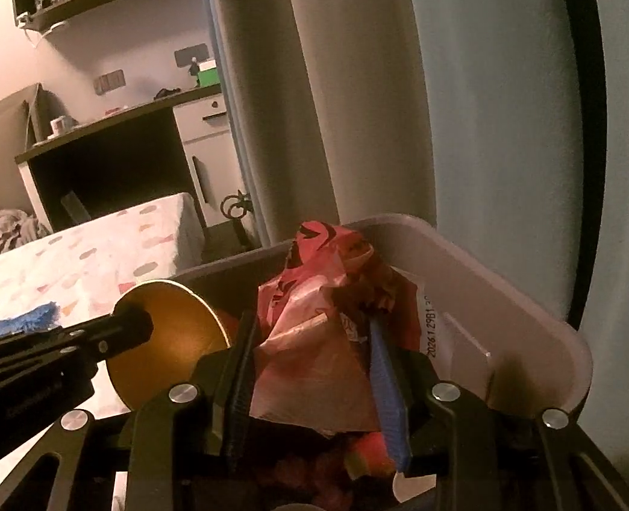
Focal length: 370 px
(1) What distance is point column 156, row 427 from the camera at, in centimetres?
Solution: 7
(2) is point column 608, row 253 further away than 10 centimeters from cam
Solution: yes
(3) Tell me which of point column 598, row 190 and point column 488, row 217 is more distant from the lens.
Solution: point column 488, row 217
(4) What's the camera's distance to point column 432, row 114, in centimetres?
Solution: 24
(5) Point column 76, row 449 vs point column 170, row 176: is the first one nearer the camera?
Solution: yes
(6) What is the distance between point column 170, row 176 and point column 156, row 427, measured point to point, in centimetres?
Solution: 161
